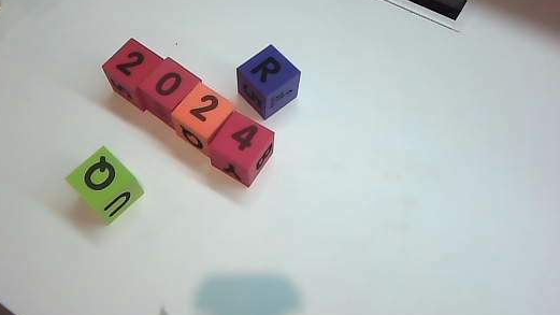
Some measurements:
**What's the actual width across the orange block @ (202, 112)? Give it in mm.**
~50 millimeters

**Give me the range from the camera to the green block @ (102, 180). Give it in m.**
~0.491 meters

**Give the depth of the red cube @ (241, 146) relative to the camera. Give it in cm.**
~49.8 centimeters

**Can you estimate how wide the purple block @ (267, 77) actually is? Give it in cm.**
~6.7 centimeters

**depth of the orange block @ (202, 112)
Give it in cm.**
~51.7 centimeters

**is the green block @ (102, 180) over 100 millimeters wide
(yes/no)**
No

